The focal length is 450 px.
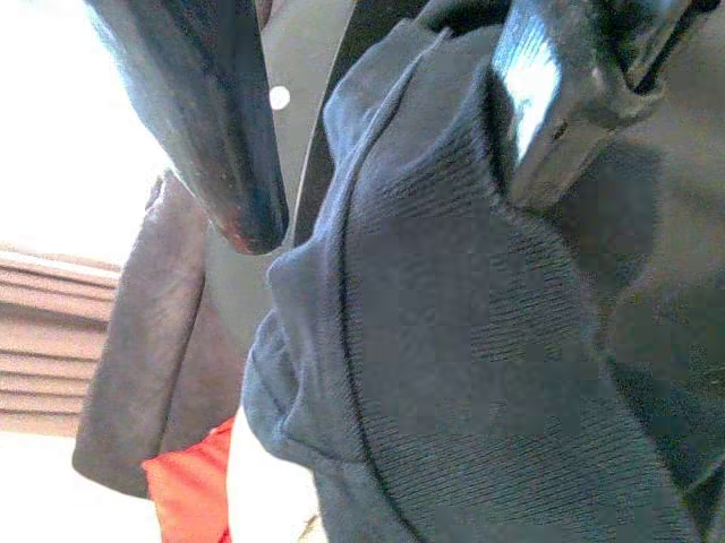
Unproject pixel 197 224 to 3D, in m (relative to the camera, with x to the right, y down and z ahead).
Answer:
(-0.308, -0.097, 0.846)

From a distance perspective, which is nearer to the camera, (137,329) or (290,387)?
(290,387)

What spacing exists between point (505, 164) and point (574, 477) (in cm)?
6.5

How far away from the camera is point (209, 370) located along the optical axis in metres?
0.872

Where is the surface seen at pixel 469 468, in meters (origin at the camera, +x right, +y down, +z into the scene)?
(0.023, 0.042, 0.097)

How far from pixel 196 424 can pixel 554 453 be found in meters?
0.901

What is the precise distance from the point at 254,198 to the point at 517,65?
0.167 feet

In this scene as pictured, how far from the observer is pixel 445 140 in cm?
7.1

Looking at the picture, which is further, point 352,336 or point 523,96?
point 352,336

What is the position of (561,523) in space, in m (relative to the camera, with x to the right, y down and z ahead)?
(0.041, 0.051, 0.091)

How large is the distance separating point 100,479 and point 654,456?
108.9 cm

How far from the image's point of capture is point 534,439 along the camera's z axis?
9.0 centimetres

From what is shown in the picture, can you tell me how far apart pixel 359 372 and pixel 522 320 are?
0.130 feet

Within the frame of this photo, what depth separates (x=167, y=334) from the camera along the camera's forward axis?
86.3 cm

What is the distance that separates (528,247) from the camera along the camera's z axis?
7.4 centimetres

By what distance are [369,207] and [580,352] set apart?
0.156ft

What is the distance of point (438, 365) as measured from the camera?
3.68 inches

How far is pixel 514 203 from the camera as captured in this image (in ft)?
0.235

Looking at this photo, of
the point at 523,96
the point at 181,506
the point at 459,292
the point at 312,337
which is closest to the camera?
the point at 523,96

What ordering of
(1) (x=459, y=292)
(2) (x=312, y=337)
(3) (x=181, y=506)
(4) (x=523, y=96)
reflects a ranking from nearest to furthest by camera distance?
(4) (x=523, y=96), (1) (x=459, y=292), (2) (x=312, y=337), (3) (x=181, y=506)

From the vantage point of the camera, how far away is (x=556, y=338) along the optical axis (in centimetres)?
8.2

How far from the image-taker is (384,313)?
9.5 centimetres

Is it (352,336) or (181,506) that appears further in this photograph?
(181,506)
